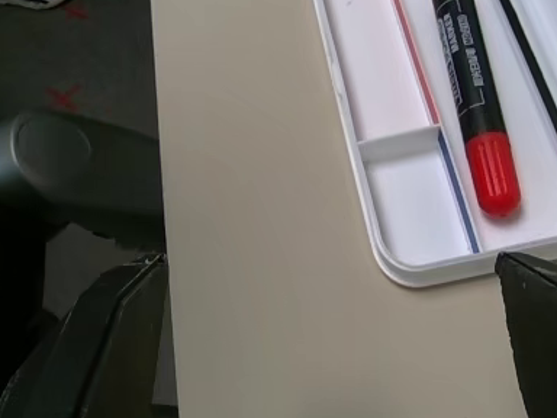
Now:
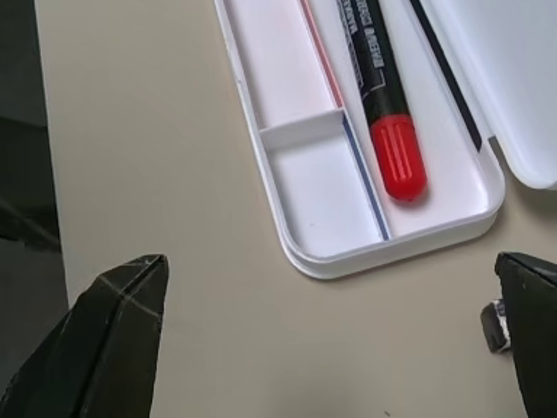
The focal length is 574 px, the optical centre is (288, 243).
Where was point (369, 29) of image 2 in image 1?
[470, 49]
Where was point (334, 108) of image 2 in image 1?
[430, 124]
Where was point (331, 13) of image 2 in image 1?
[431, 33]
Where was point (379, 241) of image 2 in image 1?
[468, 254]
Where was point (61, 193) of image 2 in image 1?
[168, 193]
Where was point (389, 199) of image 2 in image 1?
[481, 214]
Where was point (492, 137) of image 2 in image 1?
out of view
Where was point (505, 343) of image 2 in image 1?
out of view
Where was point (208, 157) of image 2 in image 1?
[305, 166]
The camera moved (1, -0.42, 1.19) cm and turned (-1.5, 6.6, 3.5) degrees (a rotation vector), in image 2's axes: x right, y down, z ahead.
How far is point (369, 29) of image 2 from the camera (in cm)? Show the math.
Same point in image 1: (470, 49)
Lens distortion: small
Without the rotation = (470, 49) rotated by (1.5, -6.6, -3.5) degrees = (389, 29)
Parallax in x = 389 - 369 = 20 px
Pixels from centre = 389 - 288 = 101 px
Depth = (focal length * move right - pixels from centre * move ahead) / parallax = (574 * 1 - 101 * 1.19) / 20 = (574 - 120.19) / 20 = 453.81 / 20 = 22.7 cm
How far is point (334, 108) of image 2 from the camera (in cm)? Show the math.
Same point in image 1: (430, 124)
Lens distortion: small
Without the rotation = (430, 124) rotated by (1.5, -6.6, -3.5) degrees = (354, 105)
Parallax in x = 354 - 334 = 20 px
Pixels from centre = 354 - 288 = 66 px
Depth = (focal length * move right - pixels from centre * move ahead) / parallax = (574 * 1 - 66 * 1.19) / 20 = (574 - 78.54) / 20 = 495.46 / 20 = 24.8 cm
